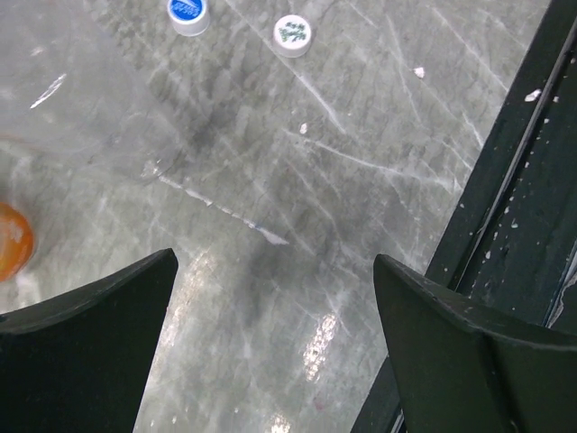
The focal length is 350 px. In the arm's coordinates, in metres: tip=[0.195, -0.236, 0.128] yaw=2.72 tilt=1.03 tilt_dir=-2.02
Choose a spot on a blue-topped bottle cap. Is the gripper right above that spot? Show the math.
Blue-topped bottle cap: at (189, 15)
Going straight down, the gripper lands at: (274, 264)
Offset right in the image: about -0.067 m
Offset up in the image: about 0.186 m
Image right, in the arm's axes = (cos(yaw), sin(yaw)) = (cos(2.72), sin(2.72)) = (-0.912, 0.409)
Image up, in the arm's axes = (-sin(yaw), cos(yaw)) = (-0.409, -0.912)
Move = offset right * image right + offset up * image up = -0.067 * (-0.912, 0.409) + 0.186 * (-0.409, -0.912) = (-0.015, -0.197) m
New position = tip + move = (0.195, -0.236) + (-0.015, -0.197) = (0.180, -0.433) m
Distance to move = sqrt((-0.015)^2 + (-0.197)^2) = 0.198 m
Lined up (within 0.02 m)? 0.198 >= 0.02, so no
